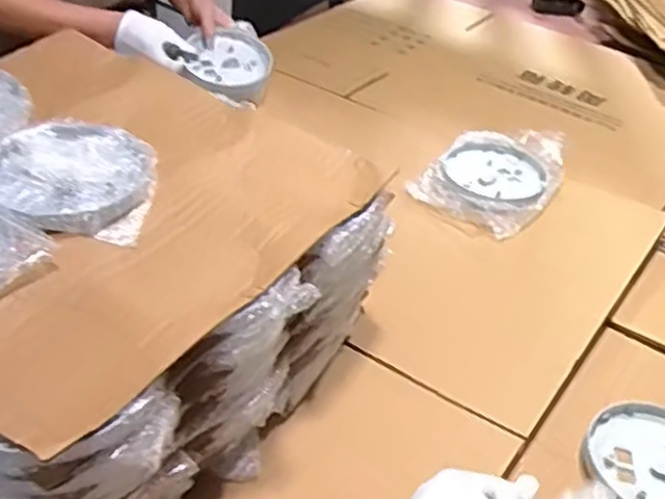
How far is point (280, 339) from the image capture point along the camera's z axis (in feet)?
1.844

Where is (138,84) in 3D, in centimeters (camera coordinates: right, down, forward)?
(-19.8, -16.7, 72.5)

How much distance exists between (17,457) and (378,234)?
36.1 cm

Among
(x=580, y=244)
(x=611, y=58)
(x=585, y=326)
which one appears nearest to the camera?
(x=585, y=326)

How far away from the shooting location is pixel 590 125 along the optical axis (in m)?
1.159

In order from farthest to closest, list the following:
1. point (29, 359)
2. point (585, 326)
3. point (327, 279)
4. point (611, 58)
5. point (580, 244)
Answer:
point (611, 58)
point (580, 244)
point (585, 326)
point (327, 279)
point (29, 359)

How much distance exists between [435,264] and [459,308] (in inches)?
2.75

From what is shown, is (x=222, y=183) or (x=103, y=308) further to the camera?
(x=222, y=183)

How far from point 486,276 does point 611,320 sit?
14.6cm

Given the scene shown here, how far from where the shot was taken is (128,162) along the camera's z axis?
1.953 feet

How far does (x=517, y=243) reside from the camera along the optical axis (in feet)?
2.895

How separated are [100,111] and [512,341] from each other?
18.60 inches

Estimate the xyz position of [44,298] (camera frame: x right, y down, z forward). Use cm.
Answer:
(-20.3, 3.5, 48.6)

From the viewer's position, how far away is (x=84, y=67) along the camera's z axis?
0.716 meters

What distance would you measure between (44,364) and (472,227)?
0.585m

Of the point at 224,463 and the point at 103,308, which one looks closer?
the point at 103,308

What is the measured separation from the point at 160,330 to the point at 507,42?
1079mm

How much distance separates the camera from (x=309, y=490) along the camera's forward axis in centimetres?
59.7

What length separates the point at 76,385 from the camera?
43.5 cm

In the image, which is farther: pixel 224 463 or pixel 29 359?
pixel 224 463

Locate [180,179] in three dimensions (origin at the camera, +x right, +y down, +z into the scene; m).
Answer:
(-0.130, -0.060, 0.605)

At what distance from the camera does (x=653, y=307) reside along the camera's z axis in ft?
2.807

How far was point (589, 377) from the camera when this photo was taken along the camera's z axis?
754 mm
